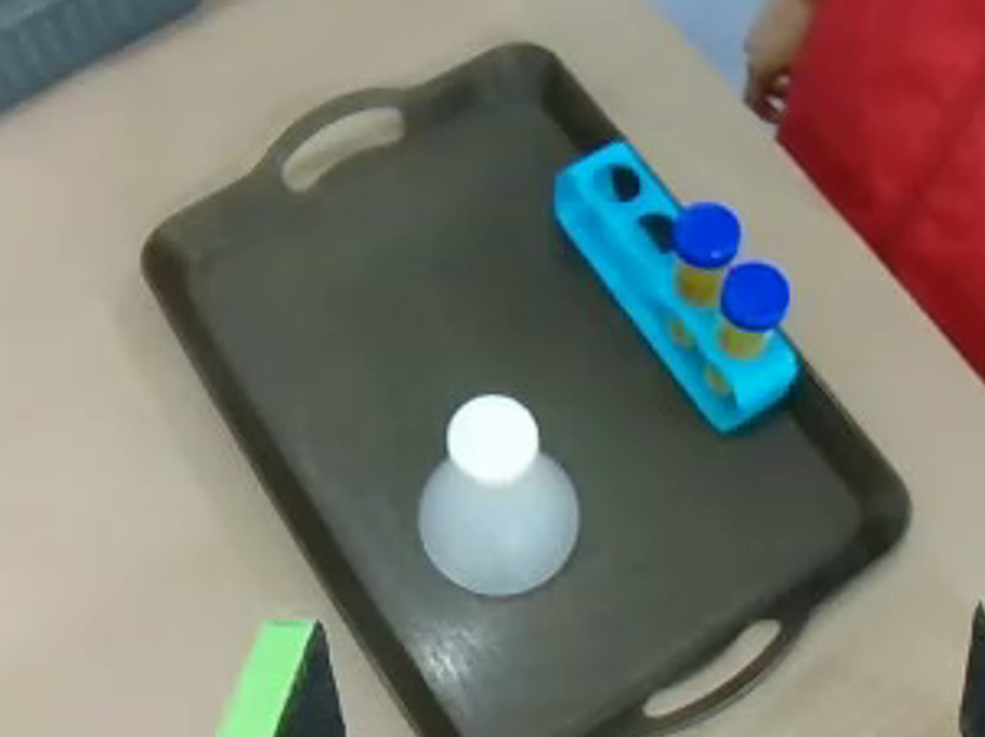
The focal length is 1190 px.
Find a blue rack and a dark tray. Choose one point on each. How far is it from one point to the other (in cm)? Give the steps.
Blue rack: pixel (614, 207), depth ~ 65.0 cm
Dark tray: pixel (340, 311), depth ~ 67.1 cm
Difference in the image plane ~ 16.9 cm
Depth difference = 67.1 - 65.0 = 2.1 cm
Distance = sqrt(difference in the image plane**2 + depth difference**2) = sqrt(16.9**2 + 2.1**2) = 17.0 cm
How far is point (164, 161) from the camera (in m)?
0.712
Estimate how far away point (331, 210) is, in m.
0.701
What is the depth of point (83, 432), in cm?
62.8
